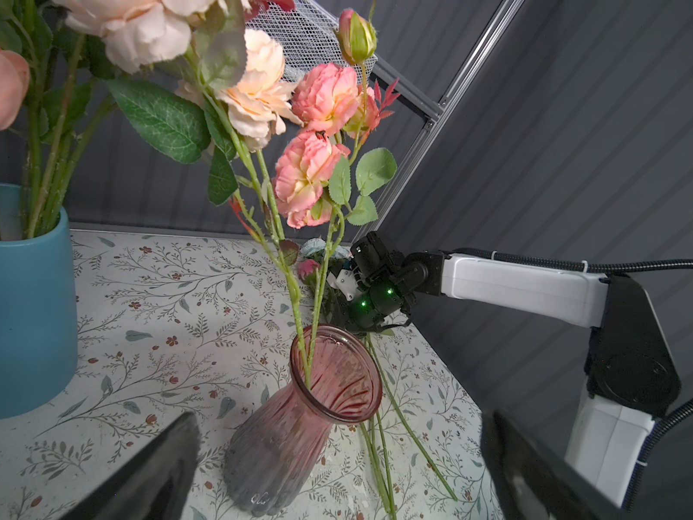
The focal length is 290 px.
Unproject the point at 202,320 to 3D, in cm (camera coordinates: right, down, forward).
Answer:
(-24.4, 9.5, 49.1)

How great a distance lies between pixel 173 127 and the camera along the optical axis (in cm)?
16.1

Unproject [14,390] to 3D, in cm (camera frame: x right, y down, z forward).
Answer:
(-31.5, 11.5, 27.2)

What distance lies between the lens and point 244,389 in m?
0.444

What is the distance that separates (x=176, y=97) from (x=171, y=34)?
50 millimetres

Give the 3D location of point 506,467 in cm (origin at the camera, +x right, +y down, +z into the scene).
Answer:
(4.5, 5.5, 8.3)

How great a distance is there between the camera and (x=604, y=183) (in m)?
0.600

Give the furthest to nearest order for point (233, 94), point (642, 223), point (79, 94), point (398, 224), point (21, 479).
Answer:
point (398, 224)
point (642, 223)
point (21, 479)
point (79, 94)
point (233, 94)

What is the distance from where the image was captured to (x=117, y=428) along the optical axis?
0.332 m

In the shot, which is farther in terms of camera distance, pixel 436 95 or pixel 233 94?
pixel 436 95

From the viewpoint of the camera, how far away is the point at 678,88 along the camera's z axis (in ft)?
1.751

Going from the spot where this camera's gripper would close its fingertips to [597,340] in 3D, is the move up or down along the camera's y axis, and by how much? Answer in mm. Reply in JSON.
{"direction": "down", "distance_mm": 32}

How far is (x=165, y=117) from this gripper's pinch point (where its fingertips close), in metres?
0.171

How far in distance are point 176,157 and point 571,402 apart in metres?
0.820

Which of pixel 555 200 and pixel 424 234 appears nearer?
pixel 555 200

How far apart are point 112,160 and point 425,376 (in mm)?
744

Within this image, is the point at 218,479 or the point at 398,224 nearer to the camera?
the point at 218,479

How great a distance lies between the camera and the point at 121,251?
0.505m

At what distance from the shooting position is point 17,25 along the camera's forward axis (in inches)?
6.86

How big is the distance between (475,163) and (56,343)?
2.820 feet

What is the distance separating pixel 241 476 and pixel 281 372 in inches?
7.19

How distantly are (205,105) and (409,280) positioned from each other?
13.50 inches

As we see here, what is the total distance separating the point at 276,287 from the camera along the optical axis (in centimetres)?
64.7

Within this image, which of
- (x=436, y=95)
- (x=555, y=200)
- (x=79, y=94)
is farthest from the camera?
(x=436, y=95)

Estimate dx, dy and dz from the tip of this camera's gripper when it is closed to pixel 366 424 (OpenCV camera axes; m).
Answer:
(0.038, 0.219, 0.420)

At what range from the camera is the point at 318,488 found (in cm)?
39.7

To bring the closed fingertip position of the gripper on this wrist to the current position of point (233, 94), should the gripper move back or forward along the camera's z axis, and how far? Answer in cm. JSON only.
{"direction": "forward", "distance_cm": 6.2}
